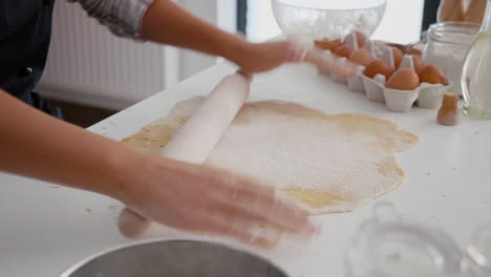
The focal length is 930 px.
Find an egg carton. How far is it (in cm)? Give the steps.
Pixel: (380, 81)
Endpoints: (328, 51), (440, 105)
Size in the image = sqrt((440 - 328)^2 + (105 - 51)^2) = 124 px
Actual size ≈ 20.9 cm
Depth = focal length * actual size / size in the image = 930 * 20.9 / 124 = 156.8 cm
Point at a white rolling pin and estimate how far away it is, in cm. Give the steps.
Pixel: (196, 137)
Endpoints: (123, 234), (244, 77)
Size in the image = sqrt((244 - 123)^2 + (234 - 77)^2) = 198 px
Actual size ≈ 29.6 cm
Depth = focal length * actual size / size in the image = 930 * 29.6 / 198 = 139.0 cm
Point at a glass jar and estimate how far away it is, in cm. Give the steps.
Pixel: (450, 48)
Endpoints: (450, 88), (452, 22)
Size in the image = sqrt((452 - 450)^2 + (88 - 22)^2) = 66 px
Actual size ≈ 11.6 cm
Depth = focal length * actual size / size in the image = 930 * 11.6 / 66 = 163.5 cm
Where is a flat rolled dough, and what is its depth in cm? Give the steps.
Pixel: (299, 152)
Endpoints: (123, 140), (402, 171)
Size in the image = sqrt((402 - 123)^2 + (171 - 140)^2) = 281 px
Actual size ≈ 42.2 cm
Depth = focal length * actual size / size in the image = 930 * 42.2 / 281 = 139.7 cm
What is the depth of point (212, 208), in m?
1.107
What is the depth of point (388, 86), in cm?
155.4
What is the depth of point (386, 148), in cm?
141.2
